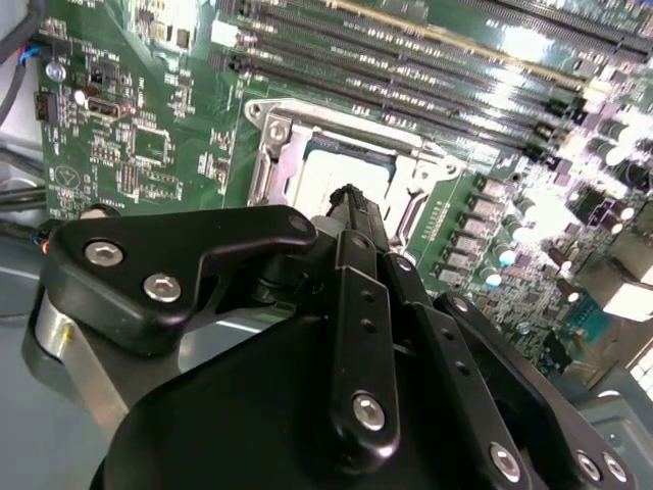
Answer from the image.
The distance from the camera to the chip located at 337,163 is 19 cm.
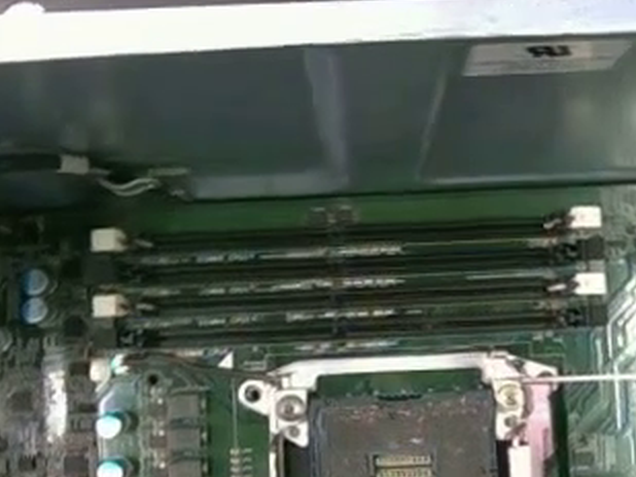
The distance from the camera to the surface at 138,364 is 27 cm.
